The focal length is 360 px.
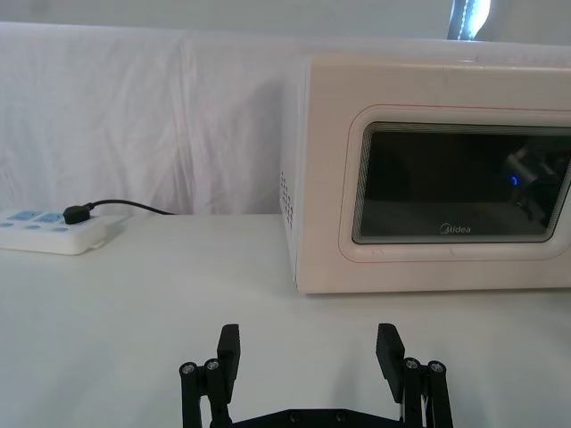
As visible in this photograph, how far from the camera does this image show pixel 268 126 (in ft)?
2.101

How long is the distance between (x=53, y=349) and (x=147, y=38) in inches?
19.33

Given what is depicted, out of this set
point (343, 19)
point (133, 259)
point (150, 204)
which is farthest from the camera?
point (343, 19)

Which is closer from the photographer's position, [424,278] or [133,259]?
[424,278]

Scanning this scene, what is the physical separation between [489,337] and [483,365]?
43 mm

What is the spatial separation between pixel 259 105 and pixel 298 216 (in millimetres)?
338

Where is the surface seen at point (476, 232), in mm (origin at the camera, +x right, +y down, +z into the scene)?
(202, 20, 378)

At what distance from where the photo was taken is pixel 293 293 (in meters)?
0.404

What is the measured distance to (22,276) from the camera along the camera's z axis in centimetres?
42.0

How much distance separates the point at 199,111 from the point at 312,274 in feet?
1.291

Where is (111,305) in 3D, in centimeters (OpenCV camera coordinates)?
(-18.8, 9.8, 37.4)

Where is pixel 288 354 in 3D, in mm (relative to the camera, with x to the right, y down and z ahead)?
(0, 125, 314)

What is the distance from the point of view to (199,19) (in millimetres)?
758

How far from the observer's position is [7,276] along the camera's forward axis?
420mm

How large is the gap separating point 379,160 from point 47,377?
1.108 feet

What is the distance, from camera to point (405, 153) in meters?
0.335

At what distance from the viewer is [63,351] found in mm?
308

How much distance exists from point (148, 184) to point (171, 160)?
63 millimetres

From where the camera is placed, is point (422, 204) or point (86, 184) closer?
point (422, 204)

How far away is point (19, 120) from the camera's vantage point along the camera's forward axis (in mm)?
597

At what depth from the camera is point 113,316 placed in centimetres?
35.5

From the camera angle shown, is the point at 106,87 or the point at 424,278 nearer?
the point at 424,278

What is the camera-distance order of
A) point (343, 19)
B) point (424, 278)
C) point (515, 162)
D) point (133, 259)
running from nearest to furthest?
point (515, 162) < point (424, 278) < point (133, 259) < point (343, 19)
